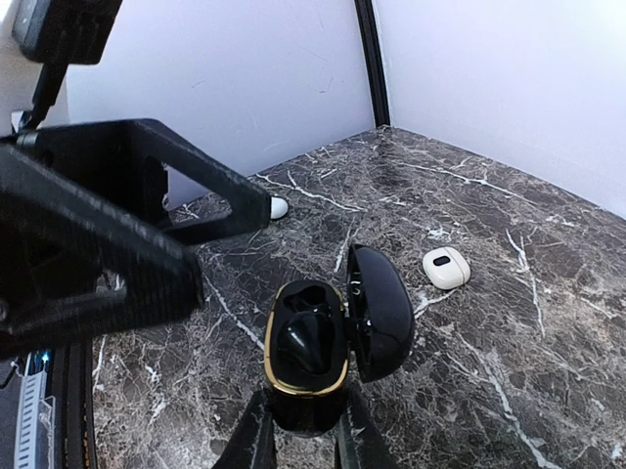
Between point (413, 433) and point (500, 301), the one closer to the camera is point (413, 433).
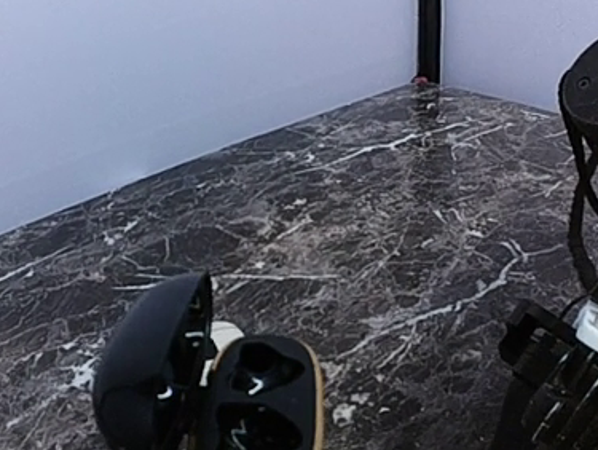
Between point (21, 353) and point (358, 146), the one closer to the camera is point (21, 353).
